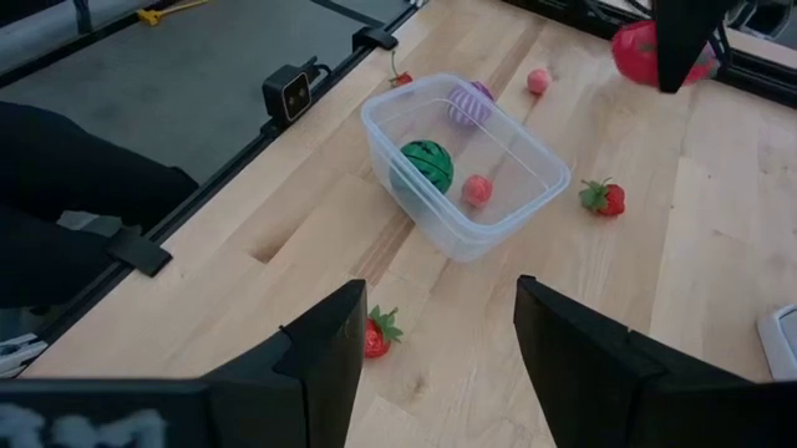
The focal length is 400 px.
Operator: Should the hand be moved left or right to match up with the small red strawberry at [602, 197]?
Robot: Pretty sure it's right.
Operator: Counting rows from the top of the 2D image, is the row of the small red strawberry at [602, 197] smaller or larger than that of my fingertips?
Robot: The row number is smaller for the small red strawberry at [602, 197].
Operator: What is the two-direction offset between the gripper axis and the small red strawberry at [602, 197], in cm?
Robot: You'd move 19.8cm right and 6.2cm down.
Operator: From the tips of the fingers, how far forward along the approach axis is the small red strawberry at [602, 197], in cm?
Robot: Roughly 30.4cm ahead of the tips.
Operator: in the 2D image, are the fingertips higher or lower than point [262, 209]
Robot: The fingertips are lower in the 2D image.
